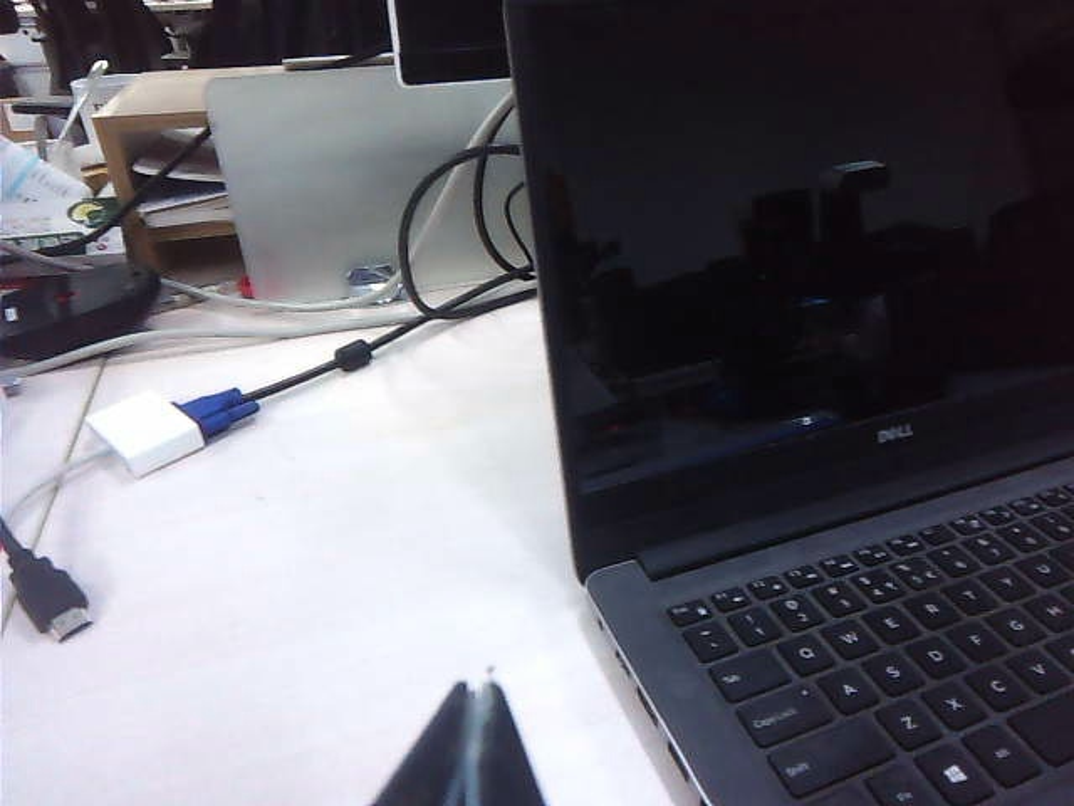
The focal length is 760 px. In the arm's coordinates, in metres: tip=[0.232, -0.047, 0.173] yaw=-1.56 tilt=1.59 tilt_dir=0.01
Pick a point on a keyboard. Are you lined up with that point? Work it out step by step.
Keyboard: pixel (890, 638)
Going straight down, the gripper lands: below the image
Gap right in the image: about 0.123 m
Gap up in the image: about 0.139 m
Image right, in the arm's axes = (cos(yaw), sin(yaw)) = (cos(-1.56), sin(-1.56)) = (0.011, -1.000)
Image up, in the arm's axes = (-sin(yaw), cos(yaw)) = (1.000, 0.011)
Move = gap right * image right + gap up * image up = 0.123 * (0.011, -1.000) + 0.139 * (1.000, 0.011) = (0.140, -0.121) m
Goal = tip + move = (0.232, -0.047) + (0.140, -0.121) = (0.372, -0.168) m
Distance to move = sqrt(0.140^2 + (-0.121)^2) = 0.185 m
Lined up (within 0.02 m)? 0.185 >= 0.02, so no
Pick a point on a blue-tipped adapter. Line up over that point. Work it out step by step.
Blue-tipped adapter: pixel (170, 429)
Going straight down, the gripper lands: below the image
Gap right in the image: about -0.204 m
Gap up in the image: about 0.285 m
Image right, in the arm's axes = (cos(yaw), sin(yaw)) = (cos(-1.56), sin(-1.56)) = (0.011, -1.000)
Image up, in the arm's axes = (-sin(yaw), cos(yaw)) = (1.000, 0.011)
Move = gap right * image right + gap up * image up = -0.204 * (0.011, -1.000) + 0.285 * (1.000, 0.011) = (0.283, 0.207) m
Goal = tip + move = (0.232, -0.047) + (0.283, 0.207) = (0.515, 0.160) m
Distance to move = sqrt(0.283^2 + 0.207^2) = 0.351 m
Lined up before the move (within 0.02 m)? 0.351 >= 0.02, so no
